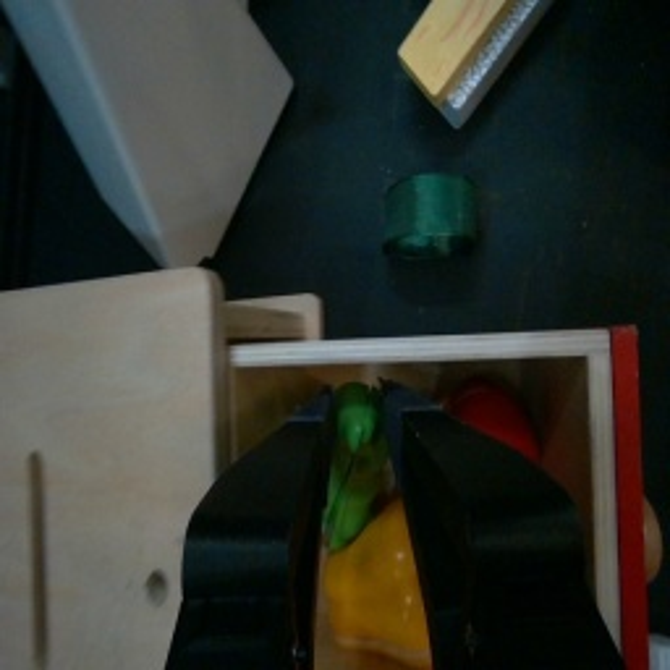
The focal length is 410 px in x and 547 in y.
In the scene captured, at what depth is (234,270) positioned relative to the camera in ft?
0.801

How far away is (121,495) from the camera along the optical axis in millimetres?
143

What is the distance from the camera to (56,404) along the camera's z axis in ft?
0.490

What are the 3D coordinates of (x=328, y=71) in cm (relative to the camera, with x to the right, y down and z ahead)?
(-0.4, -10.9, 22.4)

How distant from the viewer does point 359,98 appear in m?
0.220

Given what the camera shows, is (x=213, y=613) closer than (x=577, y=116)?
Yes

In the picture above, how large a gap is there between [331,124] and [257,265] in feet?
0.238

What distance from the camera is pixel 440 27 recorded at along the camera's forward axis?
0.574ft

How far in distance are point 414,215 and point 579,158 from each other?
84 mm

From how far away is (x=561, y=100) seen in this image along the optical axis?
0.193 m

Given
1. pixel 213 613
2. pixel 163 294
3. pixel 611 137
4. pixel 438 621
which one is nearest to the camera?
pixel 213 613

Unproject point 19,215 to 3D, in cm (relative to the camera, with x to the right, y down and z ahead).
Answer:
(-22.5, -6.5, 28.8)

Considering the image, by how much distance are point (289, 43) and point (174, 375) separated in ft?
0.542

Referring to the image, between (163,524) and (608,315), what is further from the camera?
(608,315)

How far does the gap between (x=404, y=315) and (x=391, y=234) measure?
39mm

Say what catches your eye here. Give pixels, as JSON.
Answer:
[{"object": "dark green ring", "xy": [435, 213]}, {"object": "pea", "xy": [352, 461]}, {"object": "open red-edged wooden box", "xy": [420, 367]}]

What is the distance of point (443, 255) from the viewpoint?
20.8 cm

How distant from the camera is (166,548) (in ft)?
0.456
